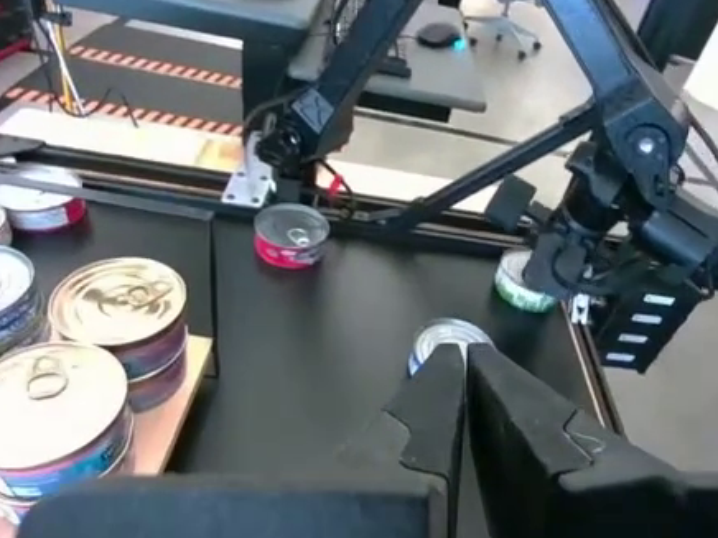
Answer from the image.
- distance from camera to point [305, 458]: 45.5 centimeters
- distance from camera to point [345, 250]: 66.5 centimeters
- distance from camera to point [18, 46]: 276.0 centimeters
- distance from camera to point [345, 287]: 61.6 centimeters
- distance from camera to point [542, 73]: 351.7 centimeters
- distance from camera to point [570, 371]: 56.3 centimeters
